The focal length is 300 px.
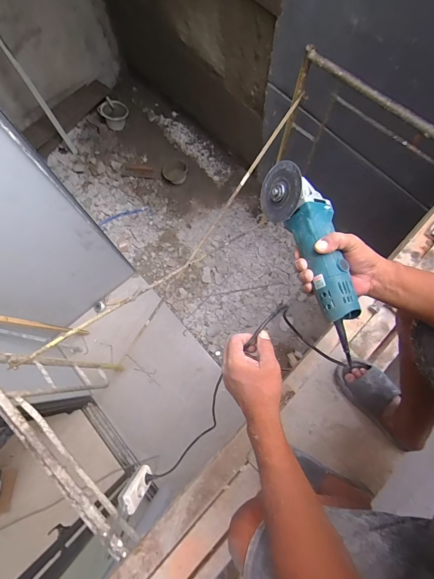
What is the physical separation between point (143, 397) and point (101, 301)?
926 mm

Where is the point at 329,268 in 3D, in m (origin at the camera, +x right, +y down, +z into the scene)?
(0.172, -0.033, 0.457)

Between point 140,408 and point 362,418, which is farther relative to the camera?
point 140,408

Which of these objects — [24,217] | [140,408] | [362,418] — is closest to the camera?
[362,418]

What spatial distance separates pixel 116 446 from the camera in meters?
2.427

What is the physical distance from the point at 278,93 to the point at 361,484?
2.337 metres

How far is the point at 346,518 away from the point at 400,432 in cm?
44.5

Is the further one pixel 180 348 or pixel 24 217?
pixel 180 348

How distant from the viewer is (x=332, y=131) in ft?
5.882

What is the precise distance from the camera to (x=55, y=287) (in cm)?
209.6

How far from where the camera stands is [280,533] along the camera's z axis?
351mm

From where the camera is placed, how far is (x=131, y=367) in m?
2.561

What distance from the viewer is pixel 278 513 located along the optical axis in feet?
1.184

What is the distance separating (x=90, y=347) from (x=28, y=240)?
1.166 metres

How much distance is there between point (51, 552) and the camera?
4.216 ft

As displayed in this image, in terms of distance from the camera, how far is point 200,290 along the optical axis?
9.231 ft

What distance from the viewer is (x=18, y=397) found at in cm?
104.0

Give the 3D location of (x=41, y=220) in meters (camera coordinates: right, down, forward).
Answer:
(-1.032, -0.404, 1.754)

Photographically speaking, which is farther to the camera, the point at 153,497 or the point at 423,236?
the point at 153,497

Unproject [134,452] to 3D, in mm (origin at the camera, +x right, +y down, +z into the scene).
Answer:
(-659, 1307, 2399)

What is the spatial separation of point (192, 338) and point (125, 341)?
2.000 feet

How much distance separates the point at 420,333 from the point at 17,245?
1976mm

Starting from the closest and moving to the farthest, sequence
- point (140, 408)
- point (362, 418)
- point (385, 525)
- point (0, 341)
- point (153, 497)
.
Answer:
point (385, 525) < point (362, 418) < point (0, 341) < point (153, 497) < point (140, 408)
